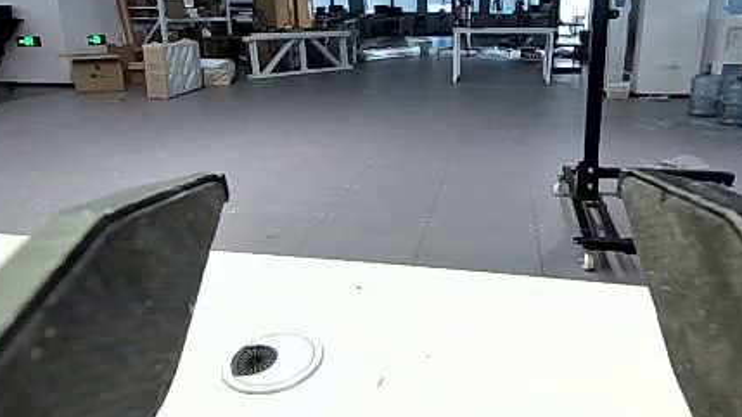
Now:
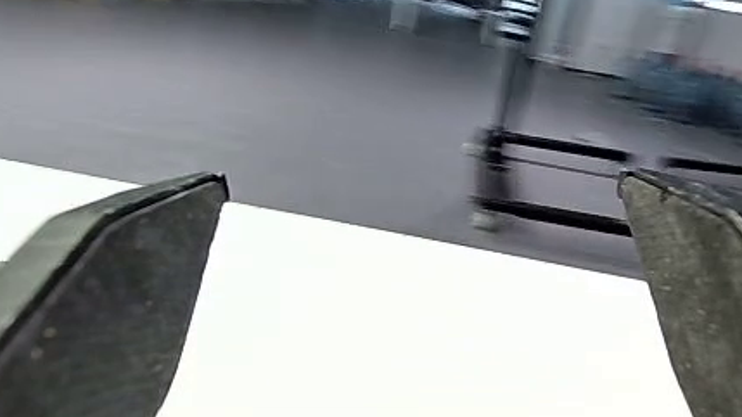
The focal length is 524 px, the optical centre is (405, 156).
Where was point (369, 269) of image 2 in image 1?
[588, 326]
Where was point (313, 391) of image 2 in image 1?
out of view
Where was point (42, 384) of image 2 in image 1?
on the gripper
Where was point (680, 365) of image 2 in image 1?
on the gripper
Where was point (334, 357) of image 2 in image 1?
out of view
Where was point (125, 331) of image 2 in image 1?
on the gripper
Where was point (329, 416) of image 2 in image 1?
out of view
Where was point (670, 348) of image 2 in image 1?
on the gripper
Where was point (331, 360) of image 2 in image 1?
out of view
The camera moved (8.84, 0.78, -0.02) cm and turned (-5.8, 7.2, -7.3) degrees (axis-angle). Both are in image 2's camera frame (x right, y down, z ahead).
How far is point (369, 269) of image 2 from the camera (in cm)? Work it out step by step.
Same point in image 1: (588, 326)
Lens distortion: small
Corrected for the turn = (588, 326) rotated by (5.8, -7.2, 7.3) degrees = (495, 281)
Disparity in x = 495 - 369 = 126 px
Pixels from centre = 495 - 405 = 90 px
Depth = (focal length * move right - pixels from centre * move ahead) / disparity = (524 * 8.84 - 90 * (-0.02)) / 126 = (4632.16 - (-1.8)) / 126 = 4633.96 / 126 = 36.8 cm
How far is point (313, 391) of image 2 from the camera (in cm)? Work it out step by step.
Same point in image 1: out of view, so can't triangulate
Depth: about 26.6 cm
